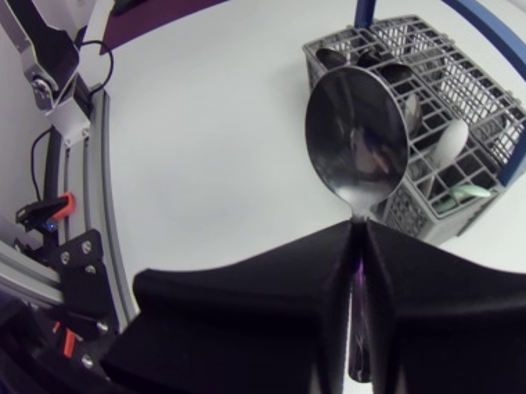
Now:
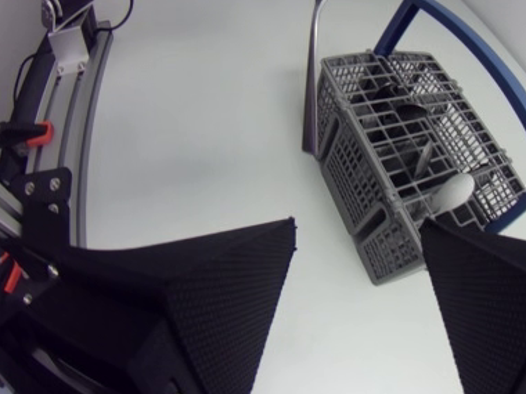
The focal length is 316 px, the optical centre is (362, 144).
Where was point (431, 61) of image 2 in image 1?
[417, 21]
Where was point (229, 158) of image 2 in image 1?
[243, 174]
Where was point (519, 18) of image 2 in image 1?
out of view
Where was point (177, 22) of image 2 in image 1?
[166, 63]
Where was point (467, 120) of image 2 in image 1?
[464, 70]
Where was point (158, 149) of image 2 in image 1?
[175, 186]
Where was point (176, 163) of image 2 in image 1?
[195, 194]
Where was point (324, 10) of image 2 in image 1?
[303, 7]
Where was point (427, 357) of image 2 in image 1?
hidden
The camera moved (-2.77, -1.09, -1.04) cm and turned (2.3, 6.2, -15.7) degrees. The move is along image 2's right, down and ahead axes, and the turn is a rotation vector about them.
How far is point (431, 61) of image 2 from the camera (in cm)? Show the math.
In image 1: (417, 21)
Lens distortion: too large to triangulate
Depth by eye ~ 35.9 cm
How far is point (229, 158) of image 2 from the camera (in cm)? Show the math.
In image 1: (243, 174)
Lens distortion: too large to triangulate
Depth by eye ~ 34.1 cm
